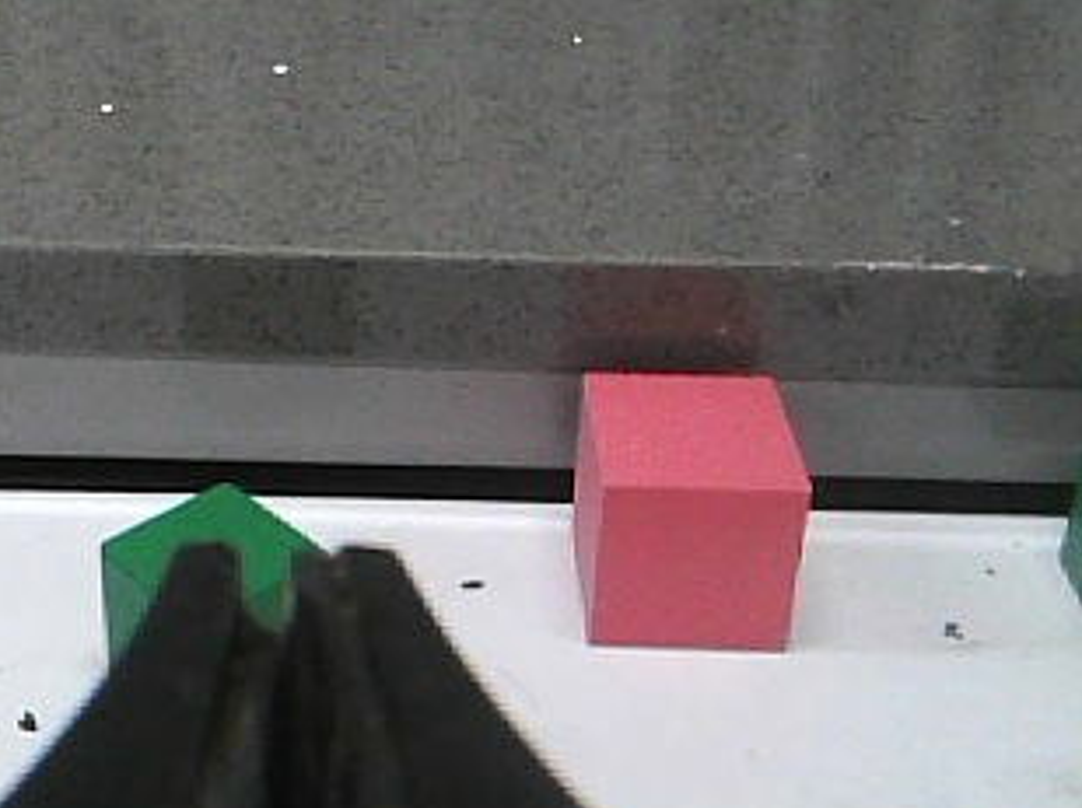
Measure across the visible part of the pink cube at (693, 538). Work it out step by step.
Actual span ≈ 8.2 cm
Edge pixels: (693, 376), (693, 645)
Span in pixels = 645 - 376 = 269 px
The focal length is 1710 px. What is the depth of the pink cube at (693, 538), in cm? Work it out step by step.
Distance from the camera = focal length * actual span / span in pixels = 1710 * 8.2 / 269 = 52.1 cm
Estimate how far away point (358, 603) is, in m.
0.11
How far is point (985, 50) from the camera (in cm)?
68.5
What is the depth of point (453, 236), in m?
0.55
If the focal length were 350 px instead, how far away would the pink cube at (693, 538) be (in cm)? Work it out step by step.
Distance from the camera = focal length * actual span / span in pixels = 350 * 8.2 / 269 = 10.7 cm
